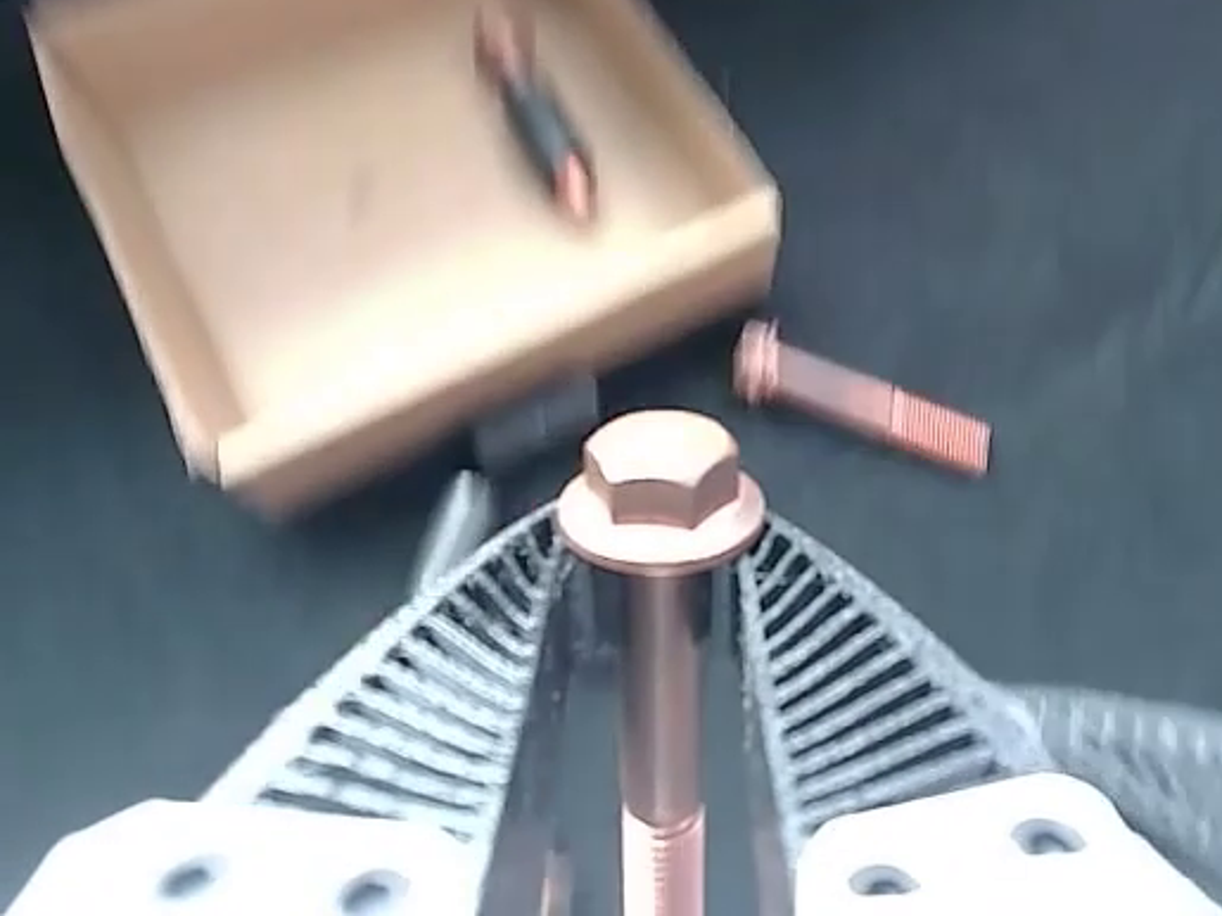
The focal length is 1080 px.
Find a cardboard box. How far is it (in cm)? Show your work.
Location: (283, 205)
Endpoints: (114, 272), (676, 47)
Span in the image = sqrt((676 - 114)**2 + (272 - 47)**2) = 605 px
Actual span ~ 16.7 cm
Depth = focal length * actual span / span in the image = 1080 * 16.7 / 605 = 29.8 cm
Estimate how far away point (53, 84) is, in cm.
29.8
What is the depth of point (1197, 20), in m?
0.40
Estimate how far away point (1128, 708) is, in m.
0.28
